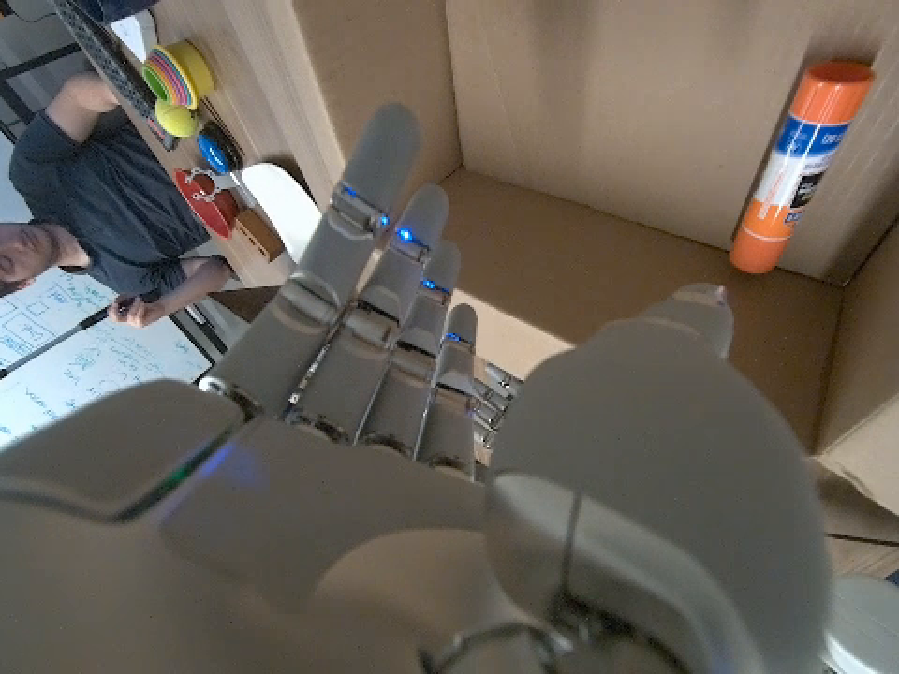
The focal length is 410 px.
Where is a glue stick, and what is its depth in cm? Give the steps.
Location: (802, 160)
Endpoints: (772, 150), (823, 177)
Apparent size = √((823 − 772)² + (177 − 150)²) = 58 px
Actual size ≈ 2.9 cm
Distance = focal length × actual size / apparent size = 410 × 2.9 / 58 = 20.5 cm
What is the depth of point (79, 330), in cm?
157.9
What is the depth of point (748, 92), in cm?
23.0
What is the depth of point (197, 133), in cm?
76.0
